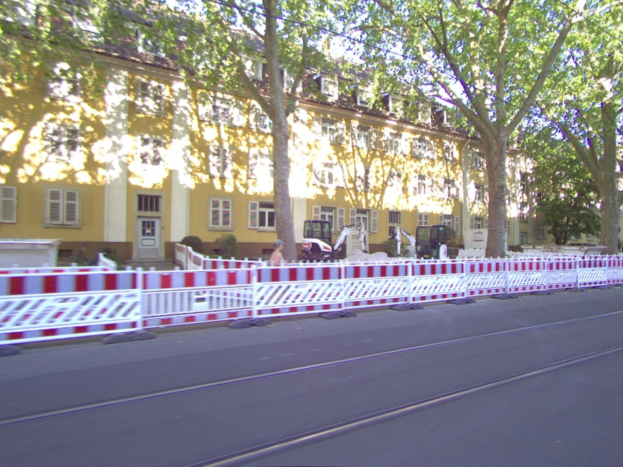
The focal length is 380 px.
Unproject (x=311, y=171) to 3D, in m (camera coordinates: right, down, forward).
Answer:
(0.00, -3.95, 25.35)

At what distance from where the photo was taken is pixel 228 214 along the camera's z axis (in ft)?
73.3

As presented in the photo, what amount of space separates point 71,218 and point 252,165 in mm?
9934

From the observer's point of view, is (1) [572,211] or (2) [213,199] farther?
(1) [572,211]

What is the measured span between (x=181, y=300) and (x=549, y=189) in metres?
41.0

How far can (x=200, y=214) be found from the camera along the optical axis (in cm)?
2155

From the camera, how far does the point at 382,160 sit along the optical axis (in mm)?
28739

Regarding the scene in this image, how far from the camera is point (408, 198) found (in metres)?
30.1

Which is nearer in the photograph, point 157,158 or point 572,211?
point 157,158

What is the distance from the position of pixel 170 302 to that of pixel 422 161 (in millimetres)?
27753

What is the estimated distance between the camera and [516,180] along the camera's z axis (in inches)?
1516

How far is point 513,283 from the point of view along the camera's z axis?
1193 cm

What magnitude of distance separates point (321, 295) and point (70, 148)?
15.6m

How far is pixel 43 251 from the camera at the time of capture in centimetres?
700

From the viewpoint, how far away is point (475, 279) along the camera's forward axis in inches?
433

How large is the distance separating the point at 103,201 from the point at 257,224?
8425 mm

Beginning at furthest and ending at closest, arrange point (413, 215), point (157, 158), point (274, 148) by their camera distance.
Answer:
point (413, 215) > point (157, 158) > point (274, 148)

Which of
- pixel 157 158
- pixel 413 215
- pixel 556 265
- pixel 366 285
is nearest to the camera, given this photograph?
pixel 366 285

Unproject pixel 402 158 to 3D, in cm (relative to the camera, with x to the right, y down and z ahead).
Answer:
(699, -560, 2981)

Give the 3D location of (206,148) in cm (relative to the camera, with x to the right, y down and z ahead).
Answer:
(-598, -465, 2185)

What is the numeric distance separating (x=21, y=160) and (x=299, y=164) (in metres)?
14.7

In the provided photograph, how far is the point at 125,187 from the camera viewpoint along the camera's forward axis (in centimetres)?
1940

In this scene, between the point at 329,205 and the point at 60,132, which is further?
the point at 329,205
